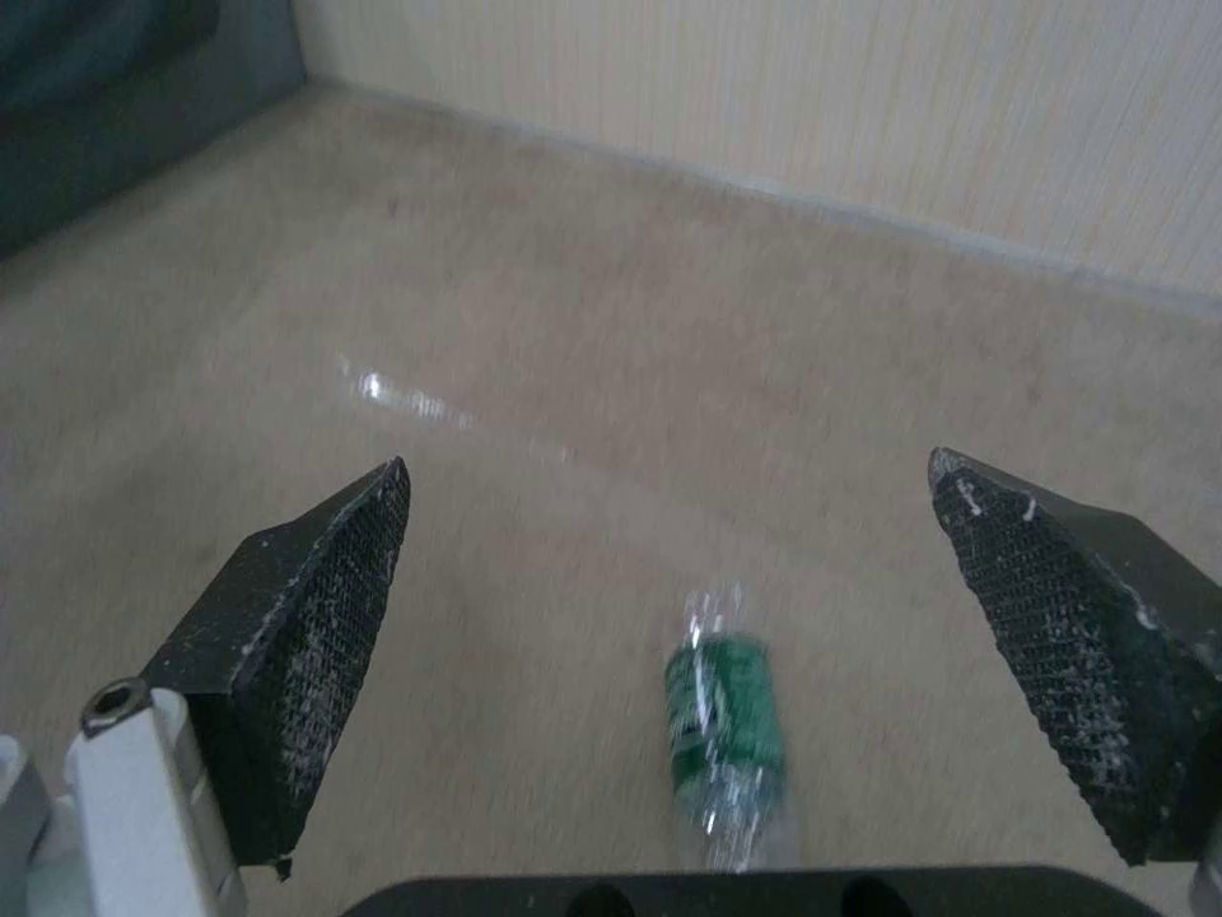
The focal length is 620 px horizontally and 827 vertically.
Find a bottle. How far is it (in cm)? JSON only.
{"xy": [727, 749], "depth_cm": 29.1}
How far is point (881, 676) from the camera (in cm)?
32.8
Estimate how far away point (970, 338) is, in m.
0.510
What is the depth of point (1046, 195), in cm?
58.1
